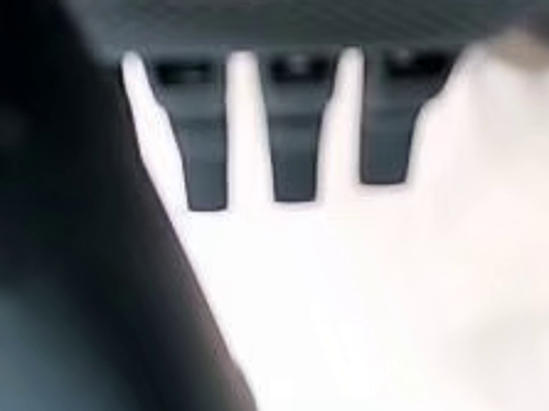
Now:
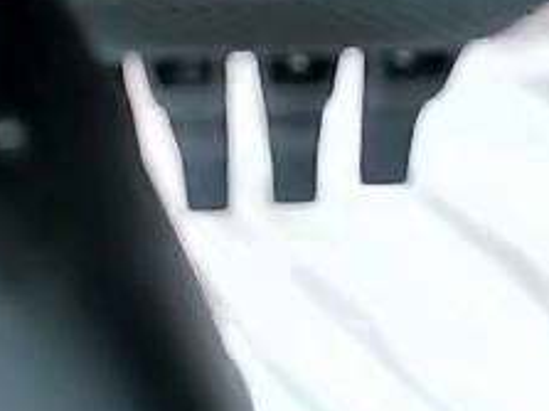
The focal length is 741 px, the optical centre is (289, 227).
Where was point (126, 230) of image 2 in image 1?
on the gripper
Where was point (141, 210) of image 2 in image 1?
on the gripper
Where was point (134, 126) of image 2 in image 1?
on the gripper
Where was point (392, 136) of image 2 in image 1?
on the gripper
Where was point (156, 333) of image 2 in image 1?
on the gripper
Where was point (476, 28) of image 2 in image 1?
on the gripper
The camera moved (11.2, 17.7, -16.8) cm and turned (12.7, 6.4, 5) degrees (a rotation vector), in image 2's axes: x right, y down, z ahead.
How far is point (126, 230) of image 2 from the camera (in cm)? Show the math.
Same point in image 1: it moves with the camera, so can't triangulate
Depth by eye ≈ 6.0 cm
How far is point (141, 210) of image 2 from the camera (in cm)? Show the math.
Same point in image 1: it moves with the camera, so can't triangulate
Depth by eye ≈ 6.2 cm
